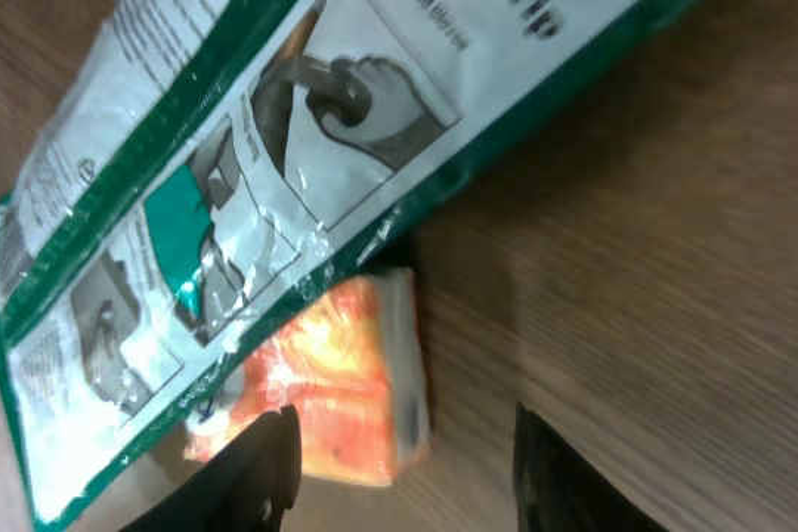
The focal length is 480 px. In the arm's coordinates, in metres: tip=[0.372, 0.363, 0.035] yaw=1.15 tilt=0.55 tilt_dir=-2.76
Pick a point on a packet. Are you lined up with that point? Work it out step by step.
Packet: pixel (271, 126)
Where the gripper would land: (454, 382)
Gap right in the image: about -0.036 m
Gap up in the image: about 0.066 m
Image right, in the arm's axes = (cos(yaw), sin(yaw)) = (cos(1.15), sin(1.15)) = (0.408, 0.913)
Image up, in the arm's axes = (-sin(yaw), cos(yaw)) = (-0.913, 0.408)
Move = gap right * image right + gap up * image up = -0.036 * (0.408, 0.913) + 0.066 * (-0.913, 0.408) = (-0.075, -0.006) m
Target = tip + move = (0.372, 0.363) + (-0.075, -0.006) = (0.297, 0.357) m
Length of the move = sqrt((-0.075)^2 + (-0.006)^2) = 0.075 m
Lined up (within 0.02 m)? 0.075 >= 0.02, so no
